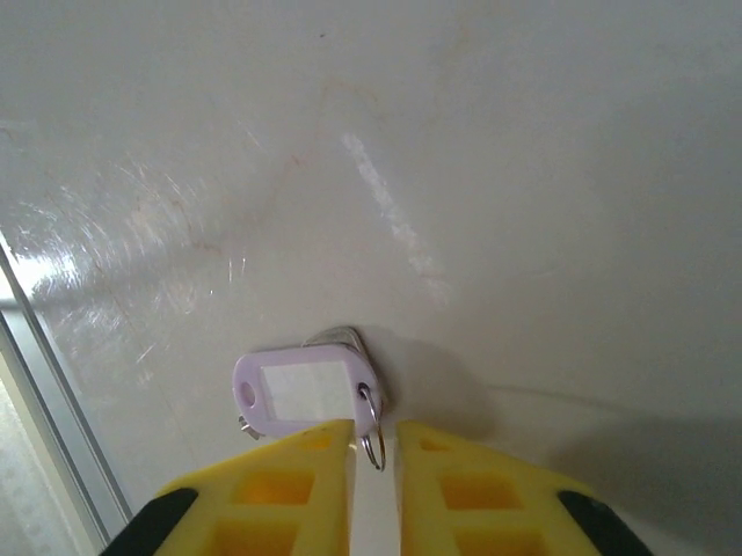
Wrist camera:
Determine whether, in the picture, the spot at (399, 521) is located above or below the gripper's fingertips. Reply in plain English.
In the picture, the spot at (399, 521) is below the gripper's fingertips.
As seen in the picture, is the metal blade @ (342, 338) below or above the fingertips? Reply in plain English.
The metal blade @ (342, 338) appears above the fingertips in the picture.
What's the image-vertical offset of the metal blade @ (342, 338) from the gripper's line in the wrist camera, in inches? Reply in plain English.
From the hand camera's perspective, the metal blade @ (342, 338) is offset from the gripper centerline by 0.5 in up.
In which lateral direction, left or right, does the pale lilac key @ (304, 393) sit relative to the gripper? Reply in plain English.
For alignment with the pale lilac key @ (304, 393), the direction of travel is left.
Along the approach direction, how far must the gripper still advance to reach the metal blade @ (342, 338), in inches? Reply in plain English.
Moving straight along its axis, the tool tip reaches the level of the metal blade @ (342, 338) after 0.7 in.
